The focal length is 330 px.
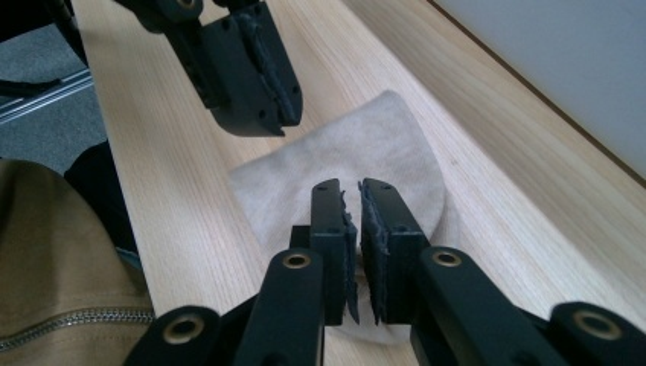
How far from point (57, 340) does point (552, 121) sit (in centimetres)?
27.2

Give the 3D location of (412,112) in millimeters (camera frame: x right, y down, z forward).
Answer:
(49, -39, 181)

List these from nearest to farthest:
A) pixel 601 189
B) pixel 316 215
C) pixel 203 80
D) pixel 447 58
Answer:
pixel 316 215 → pixel 203 80 → pixel 601 189 → pixel 447 58

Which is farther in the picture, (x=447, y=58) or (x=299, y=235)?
(x=447, y=58)

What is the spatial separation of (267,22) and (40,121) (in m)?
1.31

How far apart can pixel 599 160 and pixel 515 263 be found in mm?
68

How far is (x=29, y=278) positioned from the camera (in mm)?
182

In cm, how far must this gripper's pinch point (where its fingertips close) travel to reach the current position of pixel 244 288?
7.2

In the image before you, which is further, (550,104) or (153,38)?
(153,38)

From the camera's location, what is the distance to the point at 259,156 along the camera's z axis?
0.592ft

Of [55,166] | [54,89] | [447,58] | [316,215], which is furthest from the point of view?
[54,89]

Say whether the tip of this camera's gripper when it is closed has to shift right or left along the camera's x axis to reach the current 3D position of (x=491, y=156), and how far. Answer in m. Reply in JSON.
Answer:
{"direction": "right", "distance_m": 0.075}

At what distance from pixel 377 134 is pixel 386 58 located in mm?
58

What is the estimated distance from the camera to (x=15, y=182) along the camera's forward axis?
0.22 m

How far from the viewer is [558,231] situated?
0.15m

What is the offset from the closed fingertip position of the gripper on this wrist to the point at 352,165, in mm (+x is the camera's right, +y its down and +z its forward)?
(7, -15, 57)

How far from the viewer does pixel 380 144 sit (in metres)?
0.17

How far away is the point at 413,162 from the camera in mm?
163

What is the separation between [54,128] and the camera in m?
1.03

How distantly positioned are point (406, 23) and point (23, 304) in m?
0.27

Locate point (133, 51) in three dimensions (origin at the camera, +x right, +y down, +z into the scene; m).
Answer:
(-0.133, -0.092, 0.231)

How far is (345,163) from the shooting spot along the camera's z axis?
6.73 inches

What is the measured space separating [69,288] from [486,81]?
25.9 centimetres

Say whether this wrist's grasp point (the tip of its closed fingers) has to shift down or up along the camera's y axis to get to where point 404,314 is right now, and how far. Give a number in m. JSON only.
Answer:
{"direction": "down", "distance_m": 0.021}

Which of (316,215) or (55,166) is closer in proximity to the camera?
(316,215)

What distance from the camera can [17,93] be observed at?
3.479ft

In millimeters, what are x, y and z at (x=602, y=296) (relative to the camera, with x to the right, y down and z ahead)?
(113, 46, 133)
